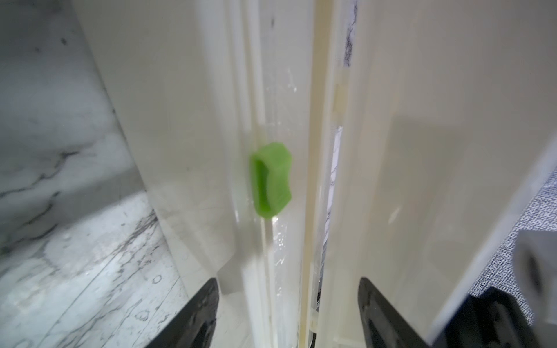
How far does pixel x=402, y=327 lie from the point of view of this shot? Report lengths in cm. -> 6.7
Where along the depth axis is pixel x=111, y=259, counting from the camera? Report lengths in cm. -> 9.7
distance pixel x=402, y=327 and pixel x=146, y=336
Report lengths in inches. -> 5.9
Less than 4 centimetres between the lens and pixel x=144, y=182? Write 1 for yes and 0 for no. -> 0
